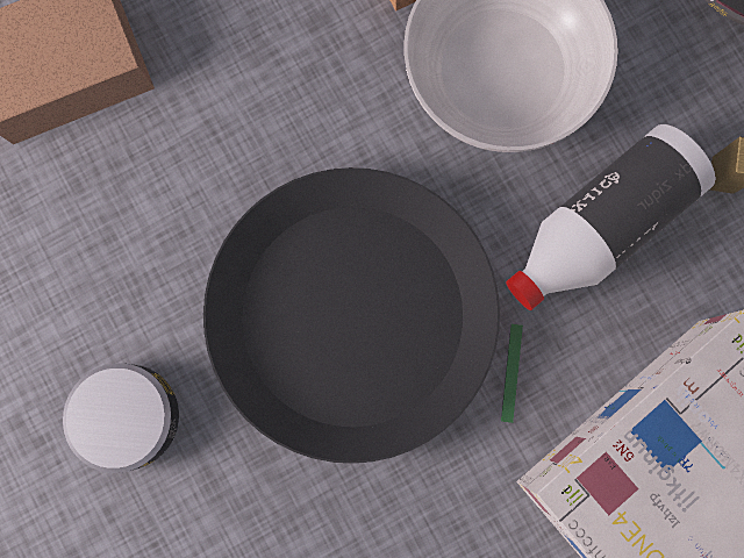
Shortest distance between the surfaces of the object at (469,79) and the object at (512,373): 0.14 m
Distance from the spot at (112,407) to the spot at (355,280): 0.22 m
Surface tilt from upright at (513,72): 90 deg
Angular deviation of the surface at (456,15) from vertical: 51 deg
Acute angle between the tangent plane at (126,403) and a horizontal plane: 0 deg
